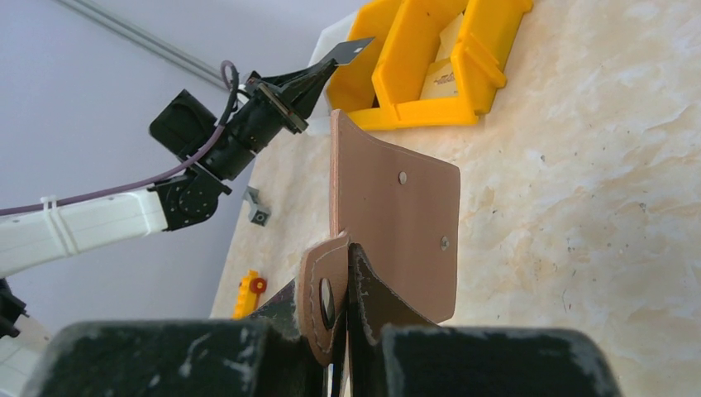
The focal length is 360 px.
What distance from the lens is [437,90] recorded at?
416mm

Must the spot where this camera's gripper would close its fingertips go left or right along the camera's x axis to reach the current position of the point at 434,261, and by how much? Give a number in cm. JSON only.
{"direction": "right", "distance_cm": 5.2}

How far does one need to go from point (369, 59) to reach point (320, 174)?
20.2 cm

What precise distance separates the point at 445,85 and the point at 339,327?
366mm

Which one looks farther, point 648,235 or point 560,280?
point 560,280

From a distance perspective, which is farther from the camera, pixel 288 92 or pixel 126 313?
pixel 126 313

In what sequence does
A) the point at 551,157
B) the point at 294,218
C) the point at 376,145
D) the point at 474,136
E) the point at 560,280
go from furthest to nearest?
the point at 294,218
the point at 474,136
the point at 551,157
the point at 560,280
the point at 376,145

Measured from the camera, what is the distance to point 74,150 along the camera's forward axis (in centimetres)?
74.4

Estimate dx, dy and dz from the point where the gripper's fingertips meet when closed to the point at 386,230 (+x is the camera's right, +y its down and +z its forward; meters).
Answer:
(0.020, -0.007, 0.011)

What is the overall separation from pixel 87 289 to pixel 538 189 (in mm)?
829

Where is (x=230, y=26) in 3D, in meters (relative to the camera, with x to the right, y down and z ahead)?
(-0.270, -0.389, 0.792)

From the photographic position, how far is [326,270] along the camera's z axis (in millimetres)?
103

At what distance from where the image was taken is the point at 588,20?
0.314 metres

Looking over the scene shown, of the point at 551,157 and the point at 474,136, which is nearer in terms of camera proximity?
the point at 551,157

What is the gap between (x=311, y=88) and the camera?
0.448m

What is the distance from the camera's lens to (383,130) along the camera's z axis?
0.505 m

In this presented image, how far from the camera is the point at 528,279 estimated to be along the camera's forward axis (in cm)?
27.5

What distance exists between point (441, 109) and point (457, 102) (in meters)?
0.025

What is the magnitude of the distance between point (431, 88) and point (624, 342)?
314 millimetres

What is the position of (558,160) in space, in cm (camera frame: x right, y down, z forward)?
(16.9, -3.3, 28.9)

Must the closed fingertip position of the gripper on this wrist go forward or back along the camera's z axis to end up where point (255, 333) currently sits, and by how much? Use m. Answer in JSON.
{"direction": "back", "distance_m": 0.115}

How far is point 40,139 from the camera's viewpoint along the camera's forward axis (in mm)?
713

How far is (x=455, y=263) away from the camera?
0.234 metres

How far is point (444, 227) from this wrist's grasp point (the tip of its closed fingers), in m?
0.093

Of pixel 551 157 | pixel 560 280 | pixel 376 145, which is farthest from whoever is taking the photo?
pixel 551 157

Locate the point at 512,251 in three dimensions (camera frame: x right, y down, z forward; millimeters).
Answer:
(133, 41, 294)

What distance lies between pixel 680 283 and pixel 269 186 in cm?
69.0
